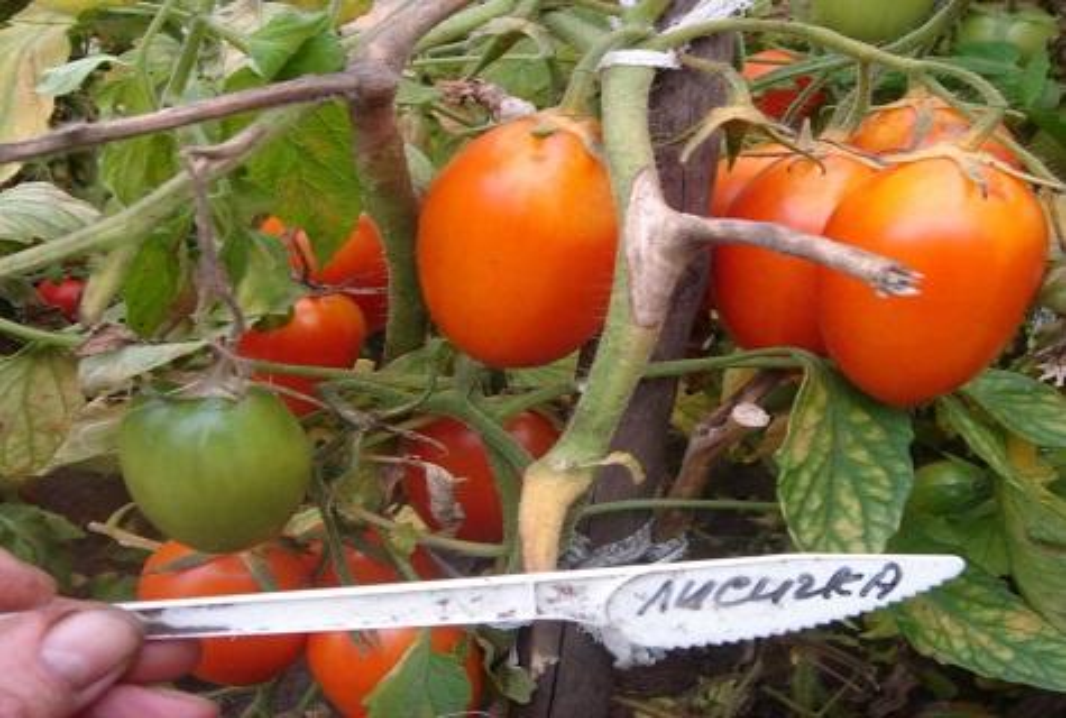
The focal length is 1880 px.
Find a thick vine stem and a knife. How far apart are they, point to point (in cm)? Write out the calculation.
Thick vine stem: pixel (645, 308), depth ≈ 36.9 cm
Knife: pixel (589, 602), depth ≈ 37.0 cm
Offset in the image plane ≈ 5.9 cm
Depth offset = 37.0 - 36.9 = 0.1 cm
Total distance = √(offset in the image plane² + depth offset²) = √(5.9² + 0.1²) = 5.9 cm
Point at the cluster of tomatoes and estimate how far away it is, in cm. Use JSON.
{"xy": [903, 227], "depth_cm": 40.8}
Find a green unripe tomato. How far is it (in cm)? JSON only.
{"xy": [214, 467], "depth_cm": 42.2}
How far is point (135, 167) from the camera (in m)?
0.432
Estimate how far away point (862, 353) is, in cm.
42.2
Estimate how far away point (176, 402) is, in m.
0.428
